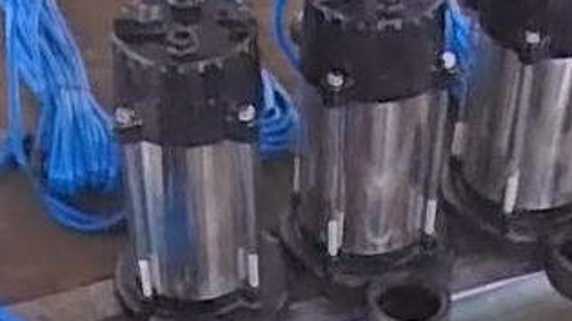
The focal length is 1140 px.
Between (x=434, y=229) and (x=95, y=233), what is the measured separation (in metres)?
0.263

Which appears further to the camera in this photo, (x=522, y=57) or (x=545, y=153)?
(x=545, y=153)

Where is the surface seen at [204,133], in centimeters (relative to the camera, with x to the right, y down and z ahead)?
(-4.9, -1.6, 67.5)

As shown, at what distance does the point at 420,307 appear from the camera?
2.509 ft

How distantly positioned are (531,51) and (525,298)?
0.668 ft

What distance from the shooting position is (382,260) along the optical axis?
81.3 cm

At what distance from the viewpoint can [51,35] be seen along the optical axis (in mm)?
994

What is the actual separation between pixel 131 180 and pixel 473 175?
0.972ft

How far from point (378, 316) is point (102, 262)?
0.209 metres

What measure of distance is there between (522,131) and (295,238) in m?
0.179

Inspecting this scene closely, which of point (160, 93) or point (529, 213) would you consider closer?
point (160, 93)

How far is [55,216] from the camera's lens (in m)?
0.858

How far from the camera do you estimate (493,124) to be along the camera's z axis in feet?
2.765

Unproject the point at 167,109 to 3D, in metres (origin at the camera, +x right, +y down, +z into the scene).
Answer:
(-0.070, -0.030, 0.669)

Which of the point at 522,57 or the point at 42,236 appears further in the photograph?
the point at 42,236

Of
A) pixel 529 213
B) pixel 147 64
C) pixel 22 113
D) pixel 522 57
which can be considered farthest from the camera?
pixel 22 113

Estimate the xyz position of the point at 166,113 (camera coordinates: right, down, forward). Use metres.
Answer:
(-0.071, -0.028, 0.671)

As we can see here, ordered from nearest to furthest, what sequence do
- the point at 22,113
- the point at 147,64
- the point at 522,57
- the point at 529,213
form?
the point at 147,64
the point at 522,57
the point at 529,213
the point at 22,113

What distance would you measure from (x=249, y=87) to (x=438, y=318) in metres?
0.207

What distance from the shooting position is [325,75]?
0.707 metres

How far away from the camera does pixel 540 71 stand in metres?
0.760

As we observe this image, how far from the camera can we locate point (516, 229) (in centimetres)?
82.2

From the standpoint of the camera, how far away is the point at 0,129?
94.2 cm
